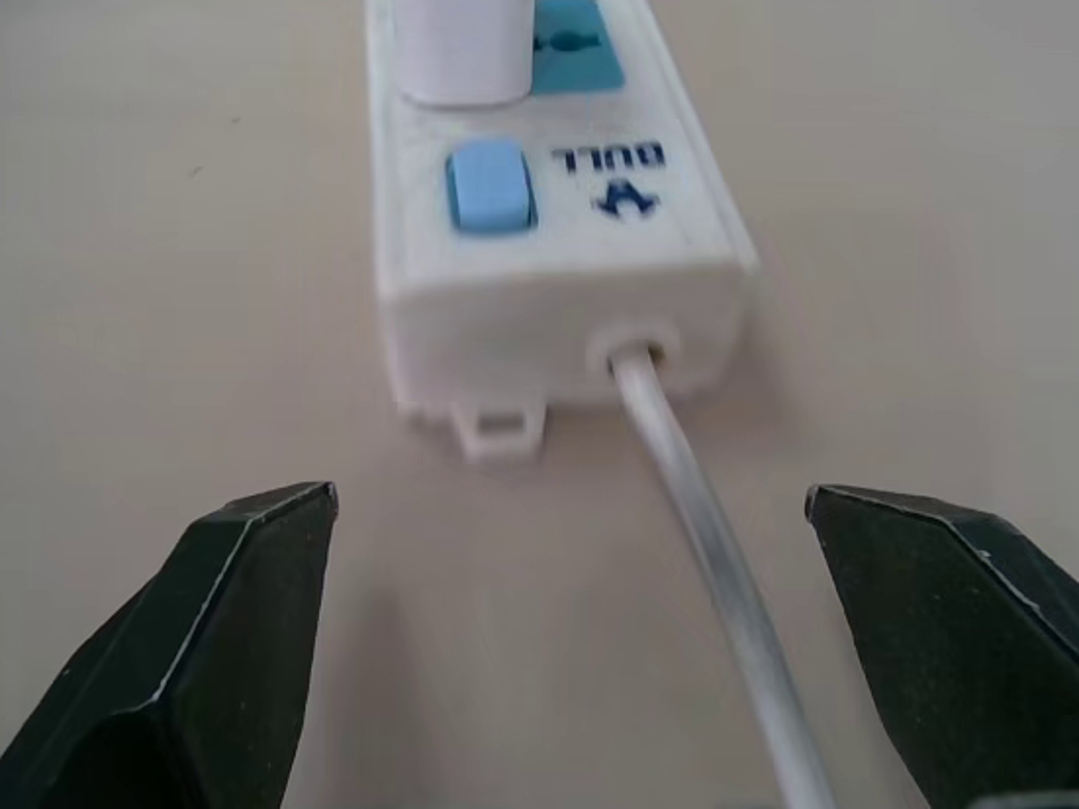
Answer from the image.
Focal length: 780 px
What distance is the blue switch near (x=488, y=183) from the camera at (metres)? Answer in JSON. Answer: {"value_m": 0.121}
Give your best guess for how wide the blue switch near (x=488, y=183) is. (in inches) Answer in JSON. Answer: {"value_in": 0.5}
